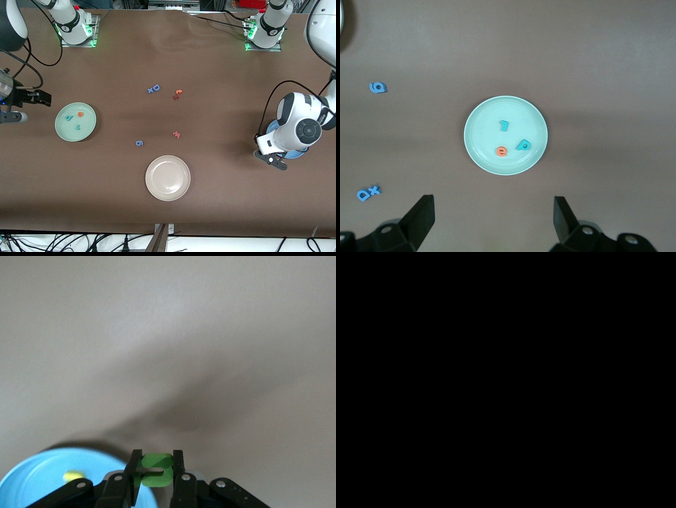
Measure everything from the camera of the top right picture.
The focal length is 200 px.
Operator: At what distance from the camera does the green plate near [505, 136] appear?
Robot: about 19.8 inches
Operator: Please check if the green plate near [505, 136]'s width goes beyond 9.9 inches. Answer yes or no.
Robot: no
